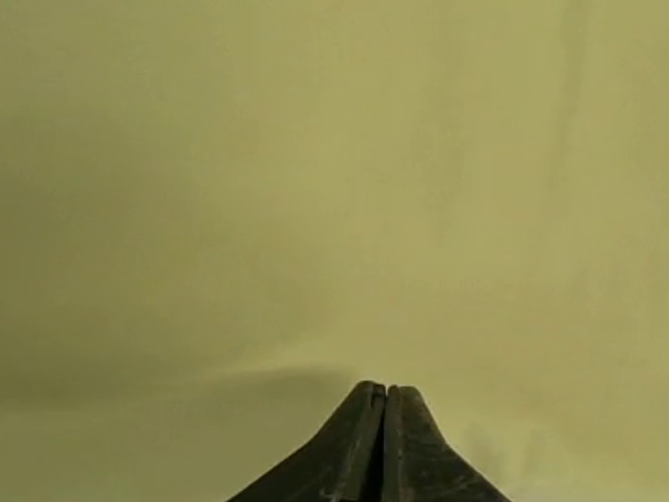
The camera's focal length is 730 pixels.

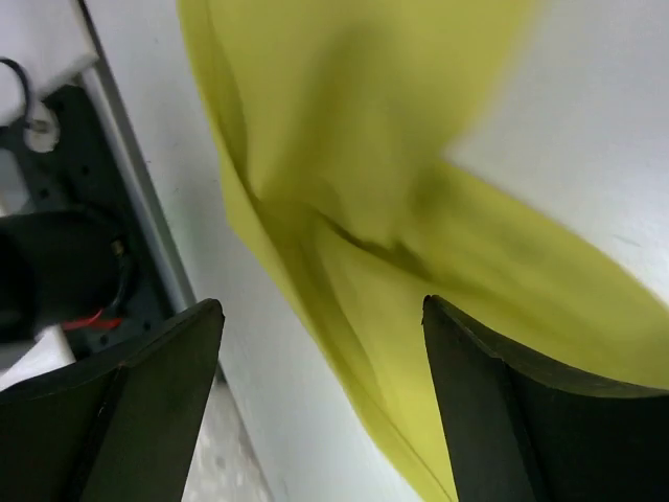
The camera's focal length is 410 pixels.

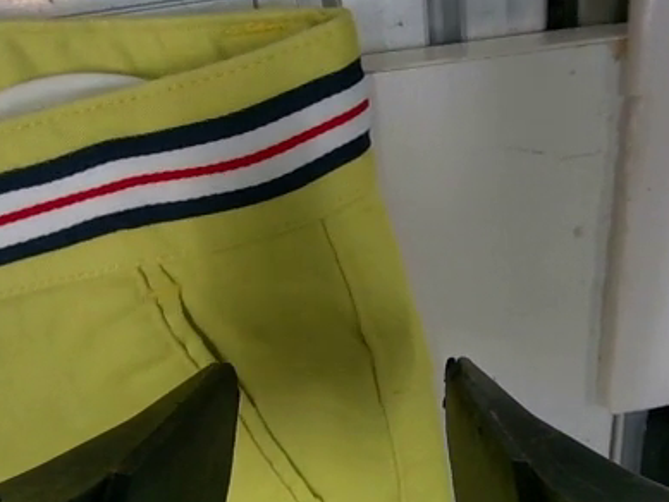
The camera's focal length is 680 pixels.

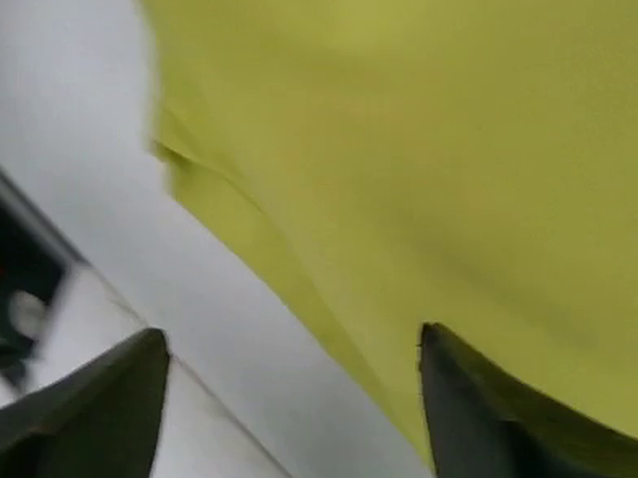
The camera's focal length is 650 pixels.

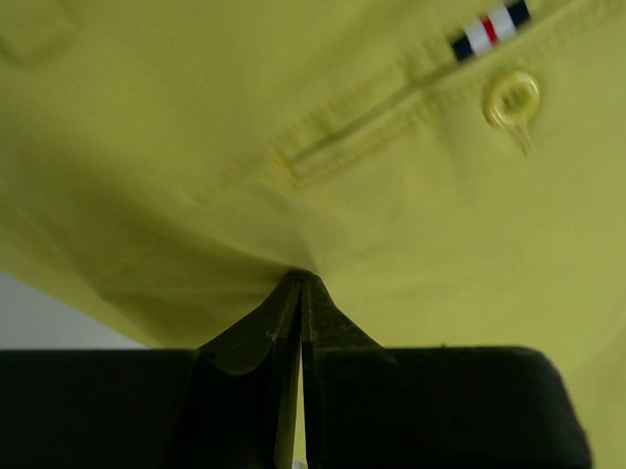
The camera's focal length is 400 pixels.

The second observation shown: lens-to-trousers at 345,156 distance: 18.9 cm
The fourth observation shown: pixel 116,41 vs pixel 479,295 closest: Pixel 479,295
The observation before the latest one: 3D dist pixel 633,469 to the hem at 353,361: 23.0 cm
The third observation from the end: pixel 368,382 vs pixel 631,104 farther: Pixel 368,382
